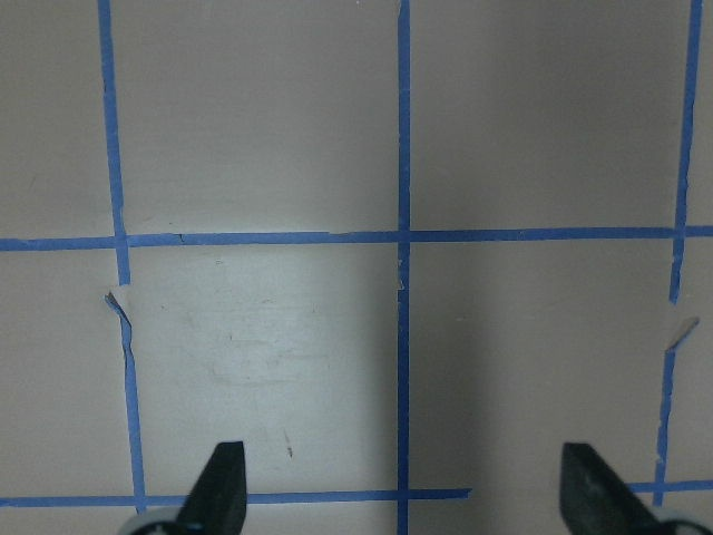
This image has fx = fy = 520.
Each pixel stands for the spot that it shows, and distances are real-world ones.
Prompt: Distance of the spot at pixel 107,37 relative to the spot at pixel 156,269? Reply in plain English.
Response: That's roughly 19.2 cm.

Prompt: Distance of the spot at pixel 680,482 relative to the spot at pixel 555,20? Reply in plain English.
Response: That's roughly 43.5 cm.

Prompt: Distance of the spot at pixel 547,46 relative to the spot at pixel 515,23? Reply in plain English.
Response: That's roughly 3.3 cm.

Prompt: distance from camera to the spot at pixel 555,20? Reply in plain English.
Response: Roughly 42.5 cm.

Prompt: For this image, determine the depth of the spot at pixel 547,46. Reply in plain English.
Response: The depth is 42.7 cm.

